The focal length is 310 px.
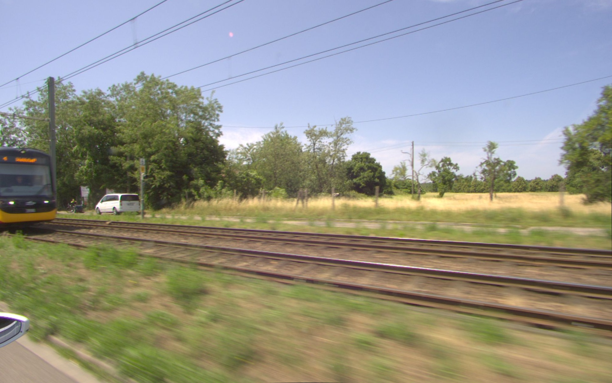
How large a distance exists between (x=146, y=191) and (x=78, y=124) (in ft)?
40.2

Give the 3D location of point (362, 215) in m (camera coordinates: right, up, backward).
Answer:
(3.23, -1.01, -18.13)

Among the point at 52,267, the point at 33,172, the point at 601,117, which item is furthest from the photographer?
the point at 601,117

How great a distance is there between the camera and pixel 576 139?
28922mm

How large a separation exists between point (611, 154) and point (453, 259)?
32.6m

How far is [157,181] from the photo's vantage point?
28.8m

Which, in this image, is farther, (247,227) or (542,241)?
(247,227)

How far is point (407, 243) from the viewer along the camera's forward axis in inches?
361

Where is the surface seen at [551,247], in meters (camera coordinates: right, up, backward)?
(6.29, -1.24, -8.01)

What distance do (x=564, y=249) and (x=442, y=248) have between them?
2.93 m

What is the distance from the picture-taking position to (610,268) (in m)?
5.72

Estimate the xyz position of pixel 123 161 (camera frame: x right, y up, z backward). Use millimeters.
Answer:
(-19239, 3652, -32863)

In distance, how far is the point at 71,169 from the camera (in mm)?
38881

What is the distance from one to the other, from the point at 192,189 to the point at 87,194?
20.7 meters

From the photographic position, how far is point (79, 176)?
116 feet

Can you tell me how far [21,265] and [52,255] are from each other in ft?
2.25

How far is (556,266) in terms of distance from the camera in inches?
240

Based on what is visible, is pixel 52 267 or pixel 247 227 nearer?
pixel 52 267

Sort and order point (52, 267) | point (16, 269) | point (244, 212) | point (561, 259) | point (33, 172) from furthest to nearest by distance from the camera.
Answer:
point (244, 212)
point (33, 172)
point (561, 259)
point (52, 267)
point (16, 269)

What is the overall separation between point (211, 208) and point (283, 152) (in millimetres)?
18070

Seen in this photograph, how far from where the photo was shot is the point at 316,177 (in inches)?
2000

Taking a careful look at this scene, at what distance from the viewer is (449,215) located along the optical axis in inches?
651

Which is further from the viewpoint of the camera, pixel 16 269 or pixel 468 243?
pixel 468 243
